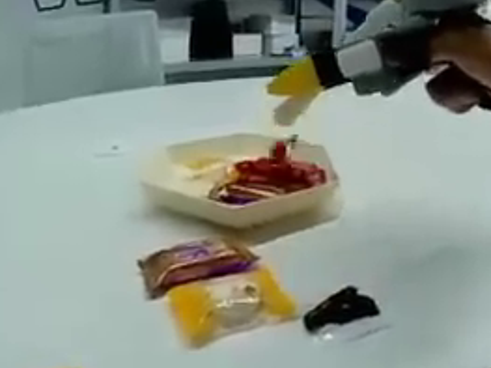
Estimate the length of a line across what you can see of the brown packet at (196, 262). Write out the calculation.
Physical size ≈ 8.3 cm
Endpoints: (142, 279), (244, 248)
Apparent size = √((244 − 142)² + (279 − 248)²) = 107 px
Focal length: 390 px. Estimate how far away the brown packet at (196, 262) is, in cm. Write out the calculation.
Distance = focal length × physical size / apparent size = 390 × 8.3 / 107 = 30.3 cm
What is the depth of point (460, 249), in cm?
33.8
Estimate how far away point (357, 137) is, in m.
0.65
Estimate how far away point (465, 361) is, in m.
0.22
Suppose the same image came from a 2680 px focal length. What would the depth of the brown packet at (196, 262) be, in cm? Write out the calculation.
Distance = focal length × physical size / apparent size = 2680 × 8.3 / 107 = 207.9 cm
